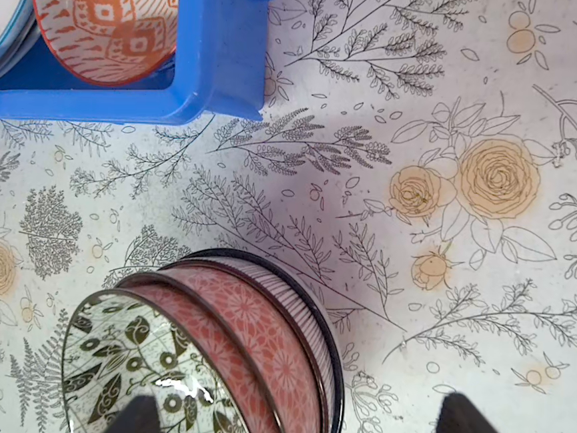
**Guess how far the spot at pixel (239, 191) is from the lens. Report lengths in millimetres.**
280 millimetres from the camera.

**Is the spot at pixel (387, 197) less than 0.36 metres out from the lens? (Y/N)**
Y

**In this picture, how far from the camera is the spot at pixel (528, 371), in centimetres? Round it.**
Around 23 centimetres.

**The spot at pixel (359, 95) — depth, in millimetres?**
Approximately 248 millimetres.

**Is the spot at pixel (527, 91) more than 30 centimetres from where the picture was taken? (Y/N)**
N

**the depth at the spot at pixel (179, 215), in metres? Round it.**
About 0.30 metres from the camera.

